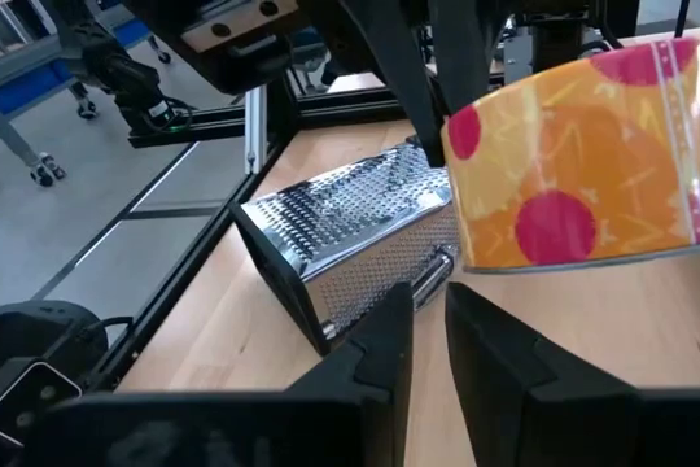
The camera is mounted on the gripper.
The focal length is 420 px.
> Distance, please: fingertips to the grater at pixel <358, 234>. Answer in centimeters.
Roughly 18.3 cm
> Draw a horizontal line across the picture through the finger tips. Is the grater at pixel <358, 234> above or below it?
Above
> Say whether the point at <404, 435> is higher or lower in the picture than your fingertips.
Lower
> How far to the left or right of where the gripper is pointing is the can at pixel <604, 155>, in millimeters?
Right by 23 mm
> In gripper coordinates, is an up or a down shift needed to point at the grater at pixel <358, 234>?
Down
